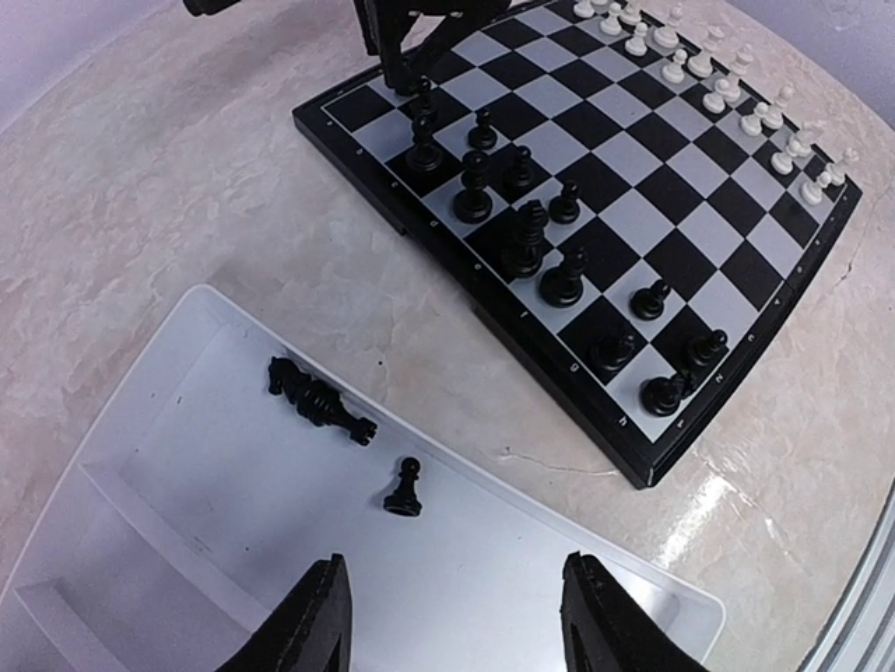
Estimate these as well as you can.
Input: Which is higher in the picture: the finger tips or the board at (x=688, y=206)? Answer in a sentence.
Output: In the picture, the board at (x=688, y=206) appears higher than the finger tips.
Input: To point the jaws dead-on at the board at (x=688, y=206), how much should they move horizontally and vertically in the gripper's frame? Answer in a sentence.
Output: To line the gripper up with the board at (x=688, y=206) in its own frame, it should move 13.1 cm right and 4.4 cm up.
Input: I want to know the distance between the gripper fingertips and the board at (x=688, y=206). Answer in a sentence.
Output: The board at (x=688, y=206) is located 23.3 cm from the end effector's fingertips.
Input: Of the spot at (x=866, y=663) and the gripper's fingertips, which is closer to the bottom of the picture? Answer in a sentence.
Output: The spot at (x=866, y=663) is nearer the bottom of the picture than the gripper's fingertips.
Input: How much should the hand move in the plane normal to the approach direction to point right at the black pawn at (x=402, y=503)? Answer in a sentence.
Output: The in-plane displacement from the gripper axis to the black pawn at (x=402, y=503) amounts to 2.0 cm left and 5.8 cm down.
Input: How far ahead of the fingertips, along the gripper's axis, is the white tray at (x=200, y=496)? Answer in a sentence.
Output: Only counting the approach direction, the white tray at (x=200, y=496) is forward of the fingertip plane by 8.5 cm.
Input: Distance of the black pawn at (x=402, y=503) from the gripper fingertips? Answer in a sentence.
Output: From the fingertips, the distance to the black pawn at (x=402, y=503) comes to 10.2 cm.
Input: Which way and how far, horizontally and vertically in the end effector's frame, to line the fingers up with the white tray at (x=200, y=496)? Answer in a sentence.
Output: The in-plane displacement from the gripper axis to the white tray at (x=200, y=496) amounts to 11.5 cm left and 6.6 cm down.
